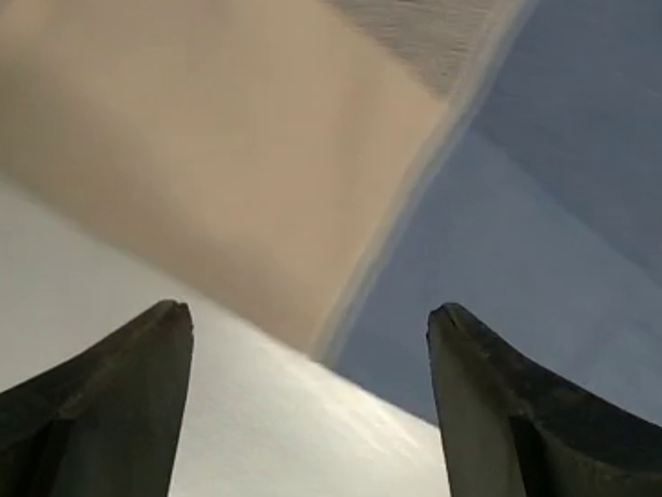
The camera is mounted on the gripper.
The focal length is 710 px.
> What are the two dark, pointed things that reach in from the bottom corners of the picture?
Gripper fingers
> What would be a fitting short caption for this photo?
Gripper above a color-blocked cloth
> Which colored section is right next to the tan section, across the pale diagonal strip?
The blue section is next to the tan section, across the pale strip.
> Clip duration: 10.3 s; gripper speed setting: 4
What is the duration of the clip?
10.3 s
> the depth at the surface at (653, 29) in inches? Answer in a sentence.
Along the camera's viewing axis, the surface at (653, 29) is 12.3 in out.
> Give the depth of the blue-and-beige striped cloth mat at (298, 68) relative to the camera. Use inches. Answer in a sentence.
Seen from the camera, the blue-and-beige striped cloth mat at (298, 68) lies at a depth of 9.8 in.
> Now find how far the surface at (653, 29) is from the blue-and-beige striped cloth mat at (298, 68). Use inches. Answer in a sentence.
As the crow flies, the blue-and-beige striped cloth mat at (298, 68) to the surface at (653, 29) is 6.8 in.
